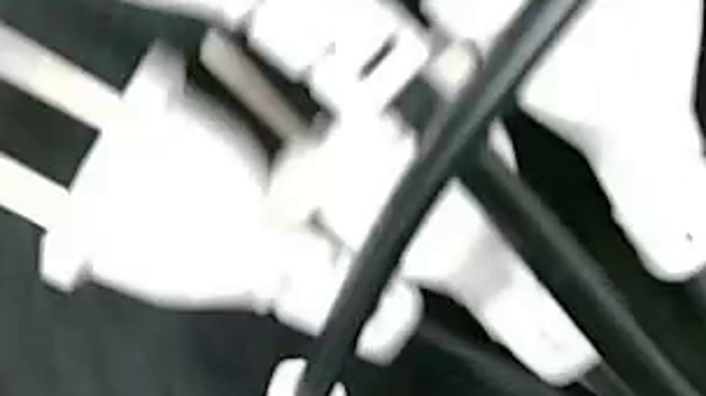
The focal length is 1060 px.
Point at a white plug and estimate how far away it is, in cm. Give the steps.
Location: (161, 217)
Edge pixels: (124, 293), (167, 50)
Size in pixels = √((167 − 124)² + (293 − 50)²) = 247 px
Real size ≈ 2.6 cm
Distance = focal length × real size / size in pixels = 1060 × 2.6 / 247 = 11.2 cm
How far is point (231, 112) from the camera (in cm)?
11.1
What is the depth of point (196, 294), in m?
0.113
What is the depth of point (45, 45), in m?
0.113
